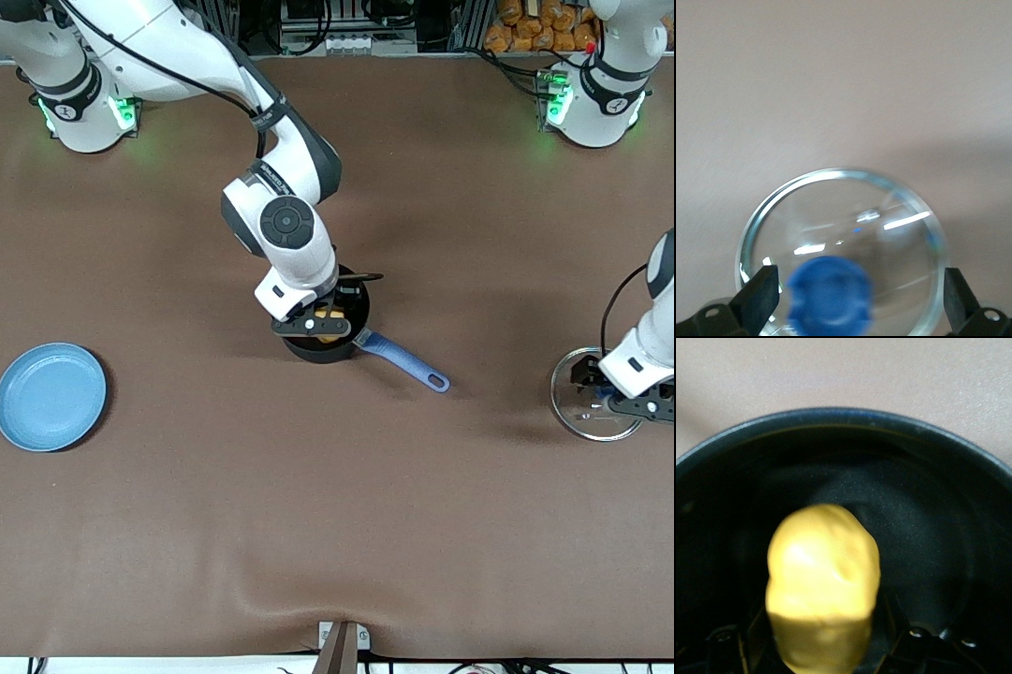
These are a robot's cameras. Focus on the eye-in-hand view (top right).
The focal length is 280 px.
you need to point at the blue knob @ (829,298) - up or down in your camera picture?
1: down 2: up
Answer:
1: down
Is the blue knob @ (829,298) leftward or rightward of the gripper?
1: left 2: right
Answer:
1: left
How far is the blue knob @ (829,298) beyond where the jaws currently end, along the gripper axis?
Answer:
13 mm.
